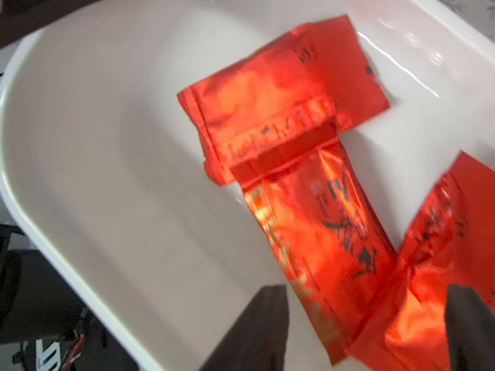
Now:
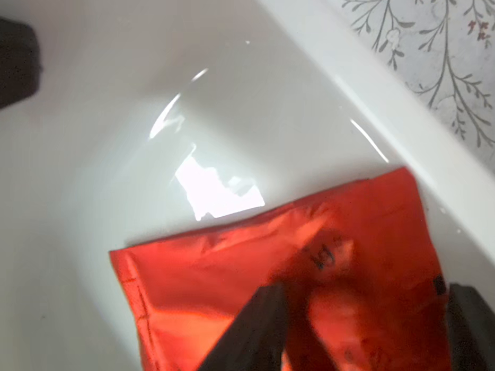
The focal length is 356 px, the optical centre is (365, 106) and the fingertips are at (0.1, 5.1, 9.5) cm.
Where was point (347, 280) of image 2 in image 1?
[317, 66]
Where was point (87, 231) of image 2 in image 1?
[159, 98]
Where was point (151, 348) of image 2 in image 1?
[209, 139]
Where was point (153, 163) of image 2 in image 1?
[201, 44]
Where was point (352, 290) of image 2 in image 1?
[320, 71]
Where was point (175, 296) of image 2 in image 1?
[219, 103]
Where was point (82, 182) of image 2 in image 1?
[157, 64]
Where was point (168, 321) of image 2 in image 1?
[218, 118]
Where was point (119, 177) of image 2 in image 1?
[178, 61]
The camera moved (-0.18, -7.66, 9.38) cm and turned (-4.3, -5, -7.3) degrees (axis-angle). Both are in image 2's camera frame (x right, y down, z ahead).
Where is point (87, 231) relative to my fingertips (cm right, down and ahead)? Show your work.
Same point in image 1: (159, 98)
Lens distortion: small
Corrected for the turn = (159, 98) rotated by (4.3, 5, 7.3) degrees = (201, 49)
Parallax in y = 49 - 231 = -182 px
Pixels from centre = 49 - 106 = -57 px
Depth = (focal length × move down - pixels from centre × move ahead) / parallax = (356 × (-7.66) - (-57) × 9.38) / (-182) = (-2726.96 - (-534.66)) / (-182) = -2192.3 / (-182) = 12.0 cm
Right of the camera ≈ -9.4 cm
Down from the camera ≈ 4.0 cm
Offset = (right, down, depth) - fingertips = (-9.4, 4.0, 12.0) - (0.1, 5.1, 9.5) = (-9.5, -1.1, 2.5) cm
Would closing now pinch that exact spot? no
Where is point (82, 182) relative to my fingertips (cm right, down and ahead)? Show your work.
Same point in image 1: (157, 64)
Lens distortion: small
Corrected for the turn = (157, 64) rotated by (4.3, 5, 7.3) degrees = (202, 16)
Parallax in y = 16 - 182 = -166 px
Pixels from centre = 16 - 106 = -90 px
Depth = (focal length × move down - pixels from centre × move ahead) / parallax = (356 × (-7.66) - (-90) × 9.38) / (-166) = (-2726.96 - (-844.2)) / (-166) = -1882.76 / (-166) = 11.3 cm
Right of the camera = (x - centre x) × depth / focal length = (82 - 365) × 11.3 / 356 = -9.0 cm
Down from the camera = (y - centre y) × depth / focal length = (182 - 106) × 11.3 / 356 = 2.4 cm
Offset = (right, down, depth) - fingertips = (-9.0, 2.4, 11.3) - (0.1, 5.1, 9.5) = (-9.1, -2.7, 1.8) cm
Would closing now pinch that exact spot? no
